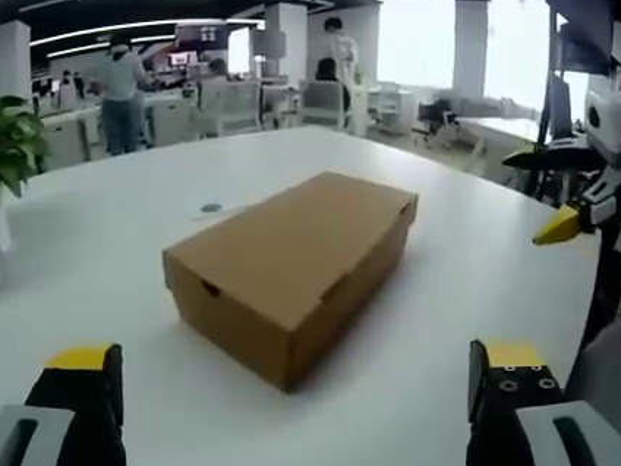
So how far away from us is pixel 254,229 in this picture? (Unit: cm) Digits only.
31.4
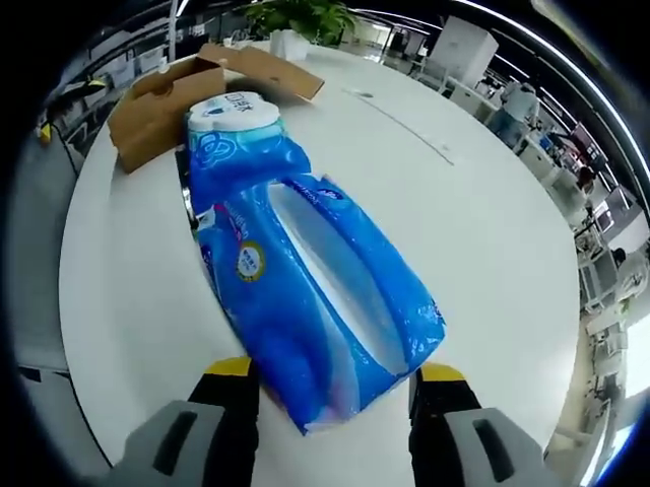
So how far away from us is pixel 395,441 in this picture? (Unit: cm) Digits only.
10.6
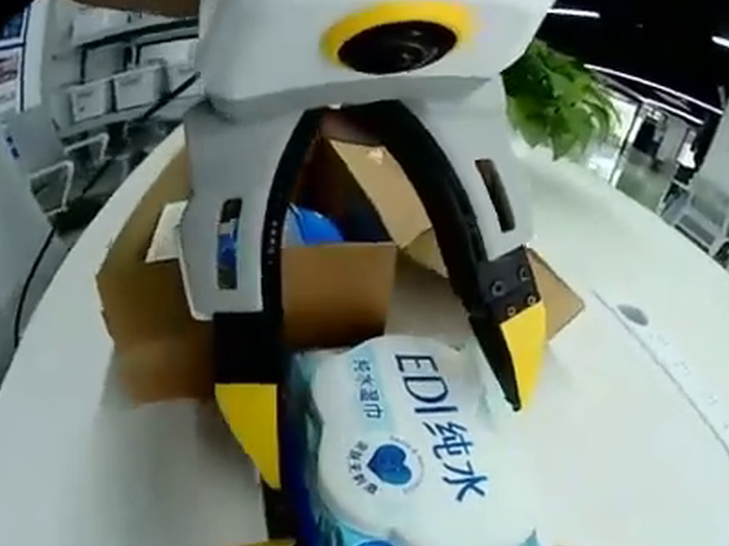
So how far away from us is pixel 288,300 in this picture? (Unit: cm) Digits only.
19.2
